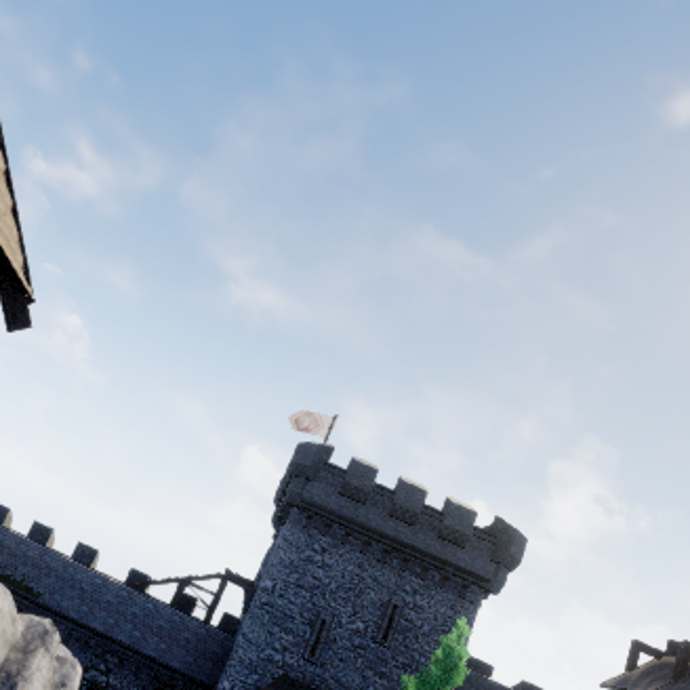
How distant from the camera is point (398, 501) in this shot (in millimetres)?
33176

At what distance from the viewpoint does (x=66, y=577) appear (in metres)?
32.5

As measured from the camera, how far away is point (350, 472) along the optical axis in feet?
109

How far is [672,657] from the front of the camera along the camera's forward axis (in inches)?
1128

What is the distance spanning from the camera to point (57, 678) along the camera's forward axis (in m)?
9.71

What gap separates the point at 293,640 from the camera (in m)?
30.7

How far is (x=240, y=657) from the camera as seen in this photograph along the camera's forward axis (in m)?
30.0

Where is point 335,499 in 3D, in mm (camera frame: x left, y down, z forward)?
(704, 7738, 33157)

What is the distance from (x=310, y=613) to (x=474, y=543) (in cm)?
861

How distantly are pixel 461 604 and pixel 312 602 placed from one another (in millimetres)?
7106

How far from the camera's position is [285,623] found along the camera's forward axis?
30931mm

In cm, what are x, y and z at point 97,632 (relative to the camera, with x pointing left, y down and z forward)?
(1268, 1479, 3176)

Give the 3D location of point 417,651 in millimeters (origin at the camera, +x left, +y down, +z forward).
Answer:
(-3145, 14425, 31663)

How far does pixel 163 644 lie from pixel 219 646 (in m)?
2.91

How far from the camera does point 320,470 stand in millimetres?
33563

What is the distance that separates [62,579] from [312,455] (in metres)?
14.7

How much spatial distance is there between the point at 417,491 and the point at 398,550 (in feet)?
9.83
